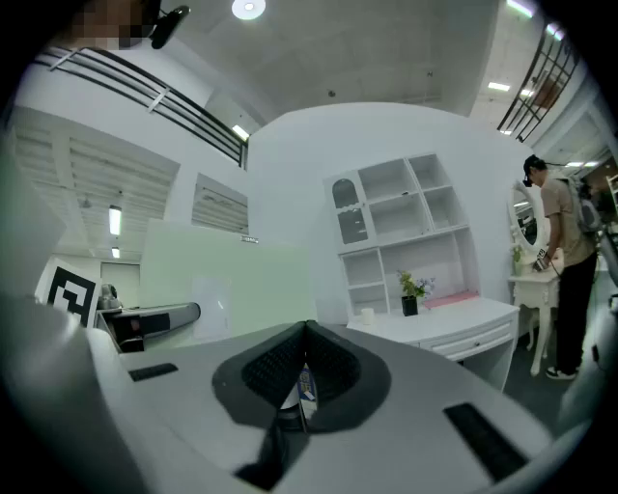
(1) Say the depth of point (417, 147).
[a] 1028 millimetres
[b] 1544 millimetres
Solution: a
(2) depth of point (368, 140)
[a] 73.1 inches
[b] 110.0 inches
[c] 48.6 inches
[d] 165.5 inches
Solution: c
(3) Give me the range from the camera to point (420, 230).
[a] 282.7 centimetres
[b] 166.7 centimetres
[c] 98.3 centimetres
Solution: c
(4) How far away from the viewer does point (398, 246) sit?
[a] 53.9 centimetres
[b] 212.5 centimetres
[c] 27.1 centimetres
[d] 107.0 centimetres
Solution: d
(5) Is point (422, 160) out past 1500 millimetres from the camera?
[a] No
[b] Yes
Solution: a
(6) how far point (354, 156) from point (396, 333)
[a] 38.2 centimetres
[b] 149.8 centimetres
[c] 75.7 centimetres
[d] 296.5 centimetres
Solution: b
